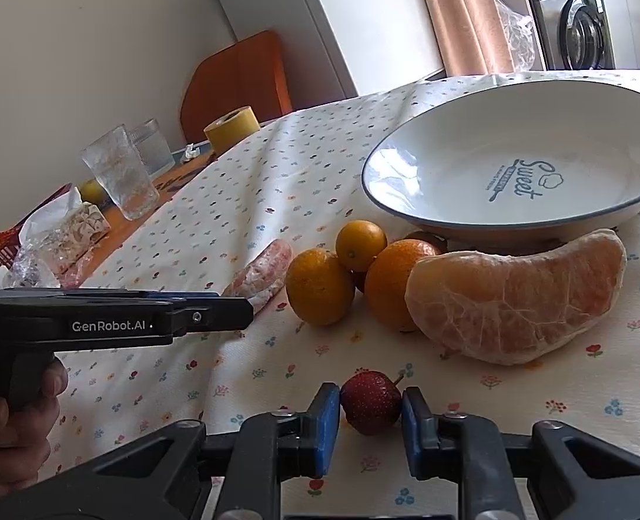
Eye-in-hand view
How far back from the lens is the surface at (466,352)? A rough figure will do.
Roughly 0.16m from the viewpoint.

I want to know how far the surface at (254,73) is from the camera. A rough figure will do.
About 1.17m.

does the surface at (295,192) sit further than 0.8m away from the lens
No.

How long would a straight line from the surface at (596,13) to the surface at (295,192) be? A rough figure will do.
About 1.92m.

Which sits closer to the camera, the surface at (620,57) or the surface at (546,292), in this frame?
Pretty sure it's the surface at (546,292).

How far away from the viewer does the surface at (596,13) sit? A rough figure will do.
Estimated at 1.44m.

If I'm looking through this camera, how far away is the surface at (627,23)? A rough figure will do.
Roughly 1.60m from the viewpoint.

